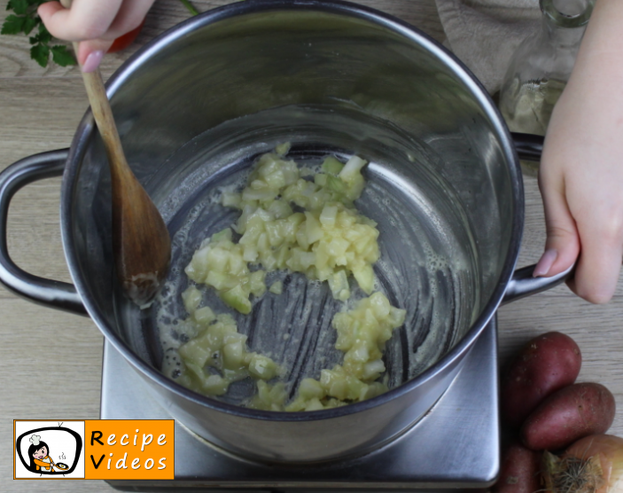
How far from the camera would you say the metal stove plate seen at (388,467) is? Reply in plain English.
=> From the viewpoint of this photo, the metal stove plate seen at (388,467) is 57.0 cm away.
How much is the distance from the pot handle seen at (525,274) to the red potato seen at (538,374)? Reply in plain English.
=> A string stretched from the pot handle seen at (525,274) to the red potato seen at (538,374) would measure 11.8 cm.
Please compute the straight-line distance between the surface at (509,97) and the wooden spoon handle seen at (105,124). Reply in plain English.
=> The actual distance between the surface at (509,97) and the wooden spoon handle seen at (105,124) is close to 31.3 cm.
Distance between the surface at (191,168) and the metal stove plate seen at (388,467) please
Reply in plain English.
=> In the real scene, the surface at (191,168) and the metal stove plate seen at (388,467) are separated by 27.4 cm, point to point.
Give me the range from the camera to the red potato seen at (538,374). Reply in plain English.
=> The z-distance from the camera to the red potato seen at (538,374) is 61.3 cm.
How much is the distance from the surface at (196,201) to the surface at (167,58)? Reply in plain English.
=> Taking depth into account, the surface at (196,201) and the surface at (167,58) are 14.3 cm apart.
